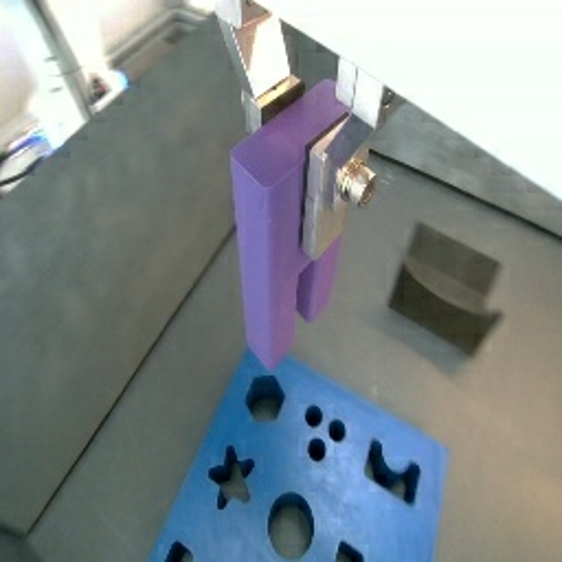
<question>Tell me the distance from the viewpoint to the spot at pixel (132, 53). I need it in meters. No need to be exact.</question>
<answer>0.82 m</answer>
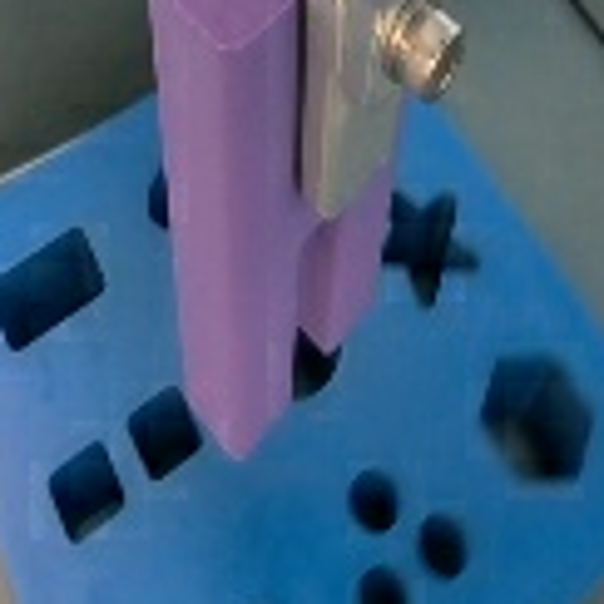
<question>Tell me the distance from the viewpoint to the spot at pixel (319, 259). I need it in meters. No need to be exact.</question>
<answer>0.19 m</answer>
